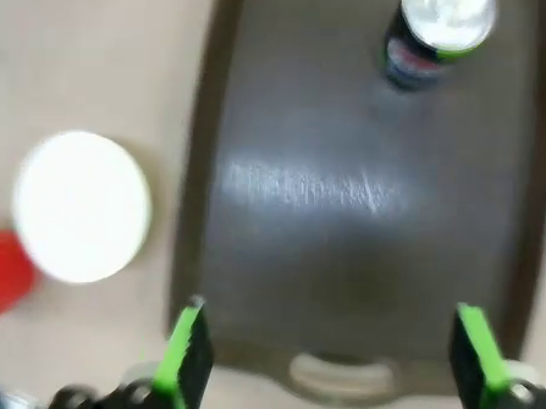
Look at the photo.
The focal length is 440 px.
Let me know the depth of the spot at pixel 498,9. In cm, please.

Depth: 31.2 cm.

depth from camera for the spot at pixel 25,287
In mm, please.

The spot at pixel 25,287 sits about 362 mm away.

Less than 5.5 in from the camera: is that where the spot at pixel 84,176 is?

nope

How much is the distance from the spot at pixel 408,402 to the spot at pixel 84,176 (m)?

approx 0.326 m

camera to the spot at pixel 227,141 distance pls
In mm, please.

Depth: 346 mm.

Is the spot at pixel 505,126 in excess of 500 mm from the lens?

nope

